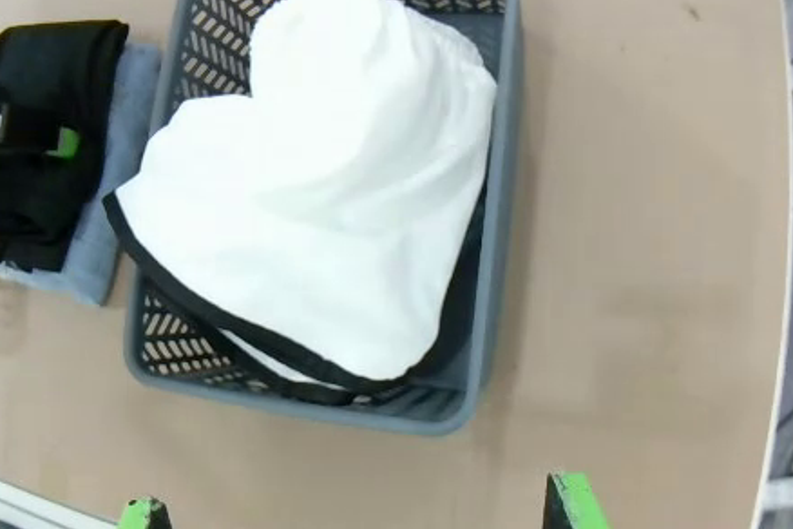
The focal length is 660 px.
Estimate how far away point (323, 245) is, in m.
0.341
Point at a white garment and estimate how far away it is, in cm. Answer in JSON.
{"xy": [306, 205], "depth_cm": 33.2}
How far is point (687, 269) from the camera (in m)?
0.416
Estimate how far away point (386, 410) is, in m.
0.366
